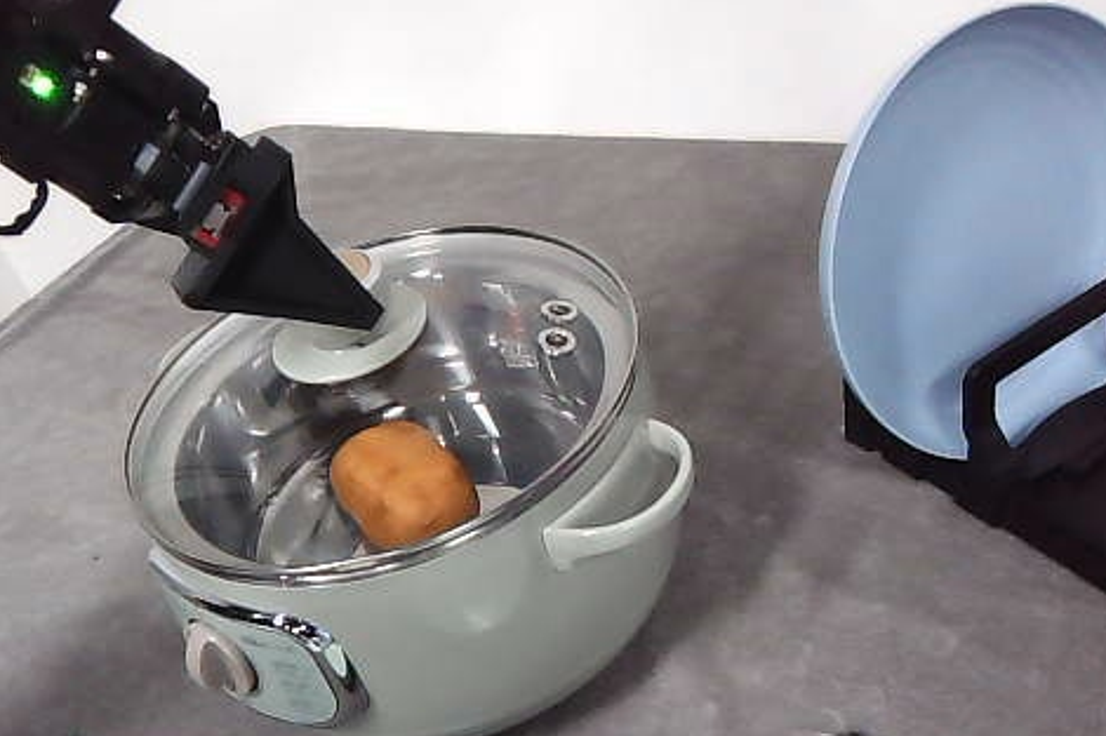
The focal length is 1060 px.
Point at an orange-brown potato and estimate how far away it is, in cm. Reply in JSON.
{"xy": [394, 478], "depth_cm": 49.1}
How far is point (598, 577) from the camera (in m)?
0.431
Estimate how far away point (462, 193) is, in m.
0.884
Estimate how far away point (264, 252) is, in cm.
41.3
